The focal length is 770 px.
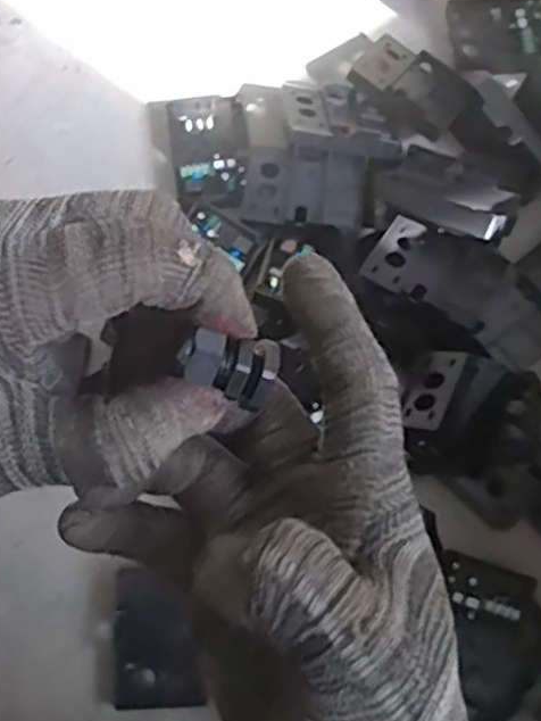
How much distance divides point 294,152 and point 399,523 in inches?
24.30

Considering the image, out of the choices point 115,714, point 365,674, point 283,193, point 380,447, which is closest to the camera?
point 365,674

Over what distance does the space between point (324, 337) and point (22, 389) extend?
0.318ft

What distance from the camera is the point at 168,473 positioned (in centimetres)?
25.7

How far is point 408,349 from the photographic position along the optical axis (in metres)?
0.715

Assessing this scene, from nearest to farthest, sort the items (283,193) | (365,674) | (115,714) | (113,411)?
(365,674) → (113,411) → (115,714) → (283,193)

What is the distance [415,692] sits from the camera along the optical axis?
0.200m

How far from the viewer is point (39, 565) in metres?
0.749

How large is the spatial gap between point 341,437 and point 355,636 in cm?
6.7

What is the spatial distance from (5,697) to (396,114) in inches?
27.77

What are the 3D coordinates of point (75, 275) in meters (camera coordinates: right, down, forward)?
(-0.050, -0.022, 0.196)

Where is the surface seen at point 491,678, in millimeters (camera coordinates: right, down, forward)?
(190, 272, 679)

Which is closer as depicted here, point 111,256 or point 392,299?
point 111,256

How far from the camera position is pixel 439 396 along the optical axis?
68.3 centimetres

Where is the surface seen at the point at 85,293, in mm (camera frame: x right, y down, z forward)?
(-48, -17, 198)

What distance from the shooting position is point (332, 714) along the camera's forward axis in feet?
0.640

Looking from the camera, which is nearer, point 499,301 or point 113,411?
point 113,411

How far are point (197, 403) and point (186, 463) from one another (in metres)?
0.045

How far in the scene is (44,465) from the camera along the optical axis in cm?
21.8

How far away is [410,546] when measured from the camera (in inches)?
8.96

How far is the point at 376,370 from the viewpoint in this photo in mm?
250

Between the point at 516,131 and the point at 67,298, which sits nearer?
the point at 67,298

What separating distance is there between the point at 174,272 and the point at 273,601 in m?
0.088
